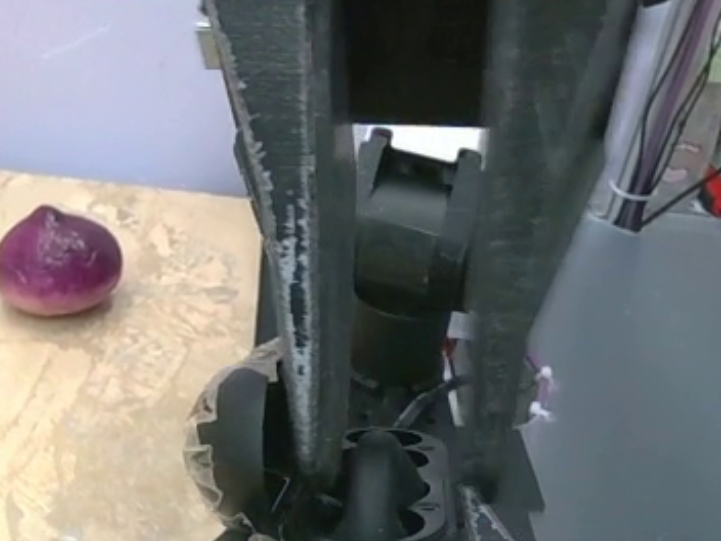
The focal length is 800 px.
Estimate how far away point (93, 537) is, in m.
0.377
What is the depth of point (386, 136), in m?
0.408
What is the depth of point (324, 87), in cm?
10.6
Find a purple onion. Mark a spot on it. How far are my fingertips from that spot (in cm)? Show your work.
Where the fingertips would meet: at (376, 503), depth ≈ 14.8 cm
Purple onion: at (54, 261), depth ≈ 47.4 cm
Ahead = object depth - fingertip depth = 47.4 - 14.8 = 32.6 cm
Right of the fingertips ≈ -21.0 cm
Down from the fingertips ≈ -9.0 cm
Straight-line distance = sqrt(ahead^2 + right^2 + down^2) = sqrt(32.6^2 + (-21.0)^2 + (-9.0)^2) = 39.8 cm
